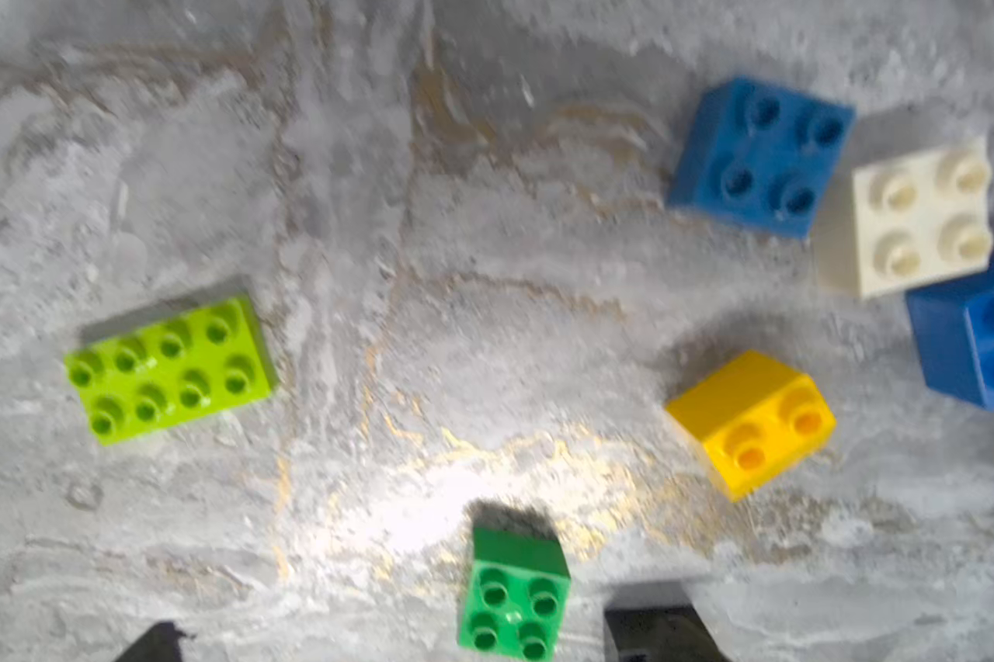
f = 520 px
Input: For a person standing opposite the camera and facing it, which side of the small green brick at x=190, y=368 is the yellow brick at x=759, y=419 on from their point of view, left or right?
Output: Left
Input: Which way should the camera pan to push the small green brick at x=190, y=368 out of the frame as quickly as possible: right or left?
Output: Right
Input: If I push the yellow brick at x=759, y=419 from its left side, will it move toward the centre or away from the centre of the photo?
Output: Away from the centre
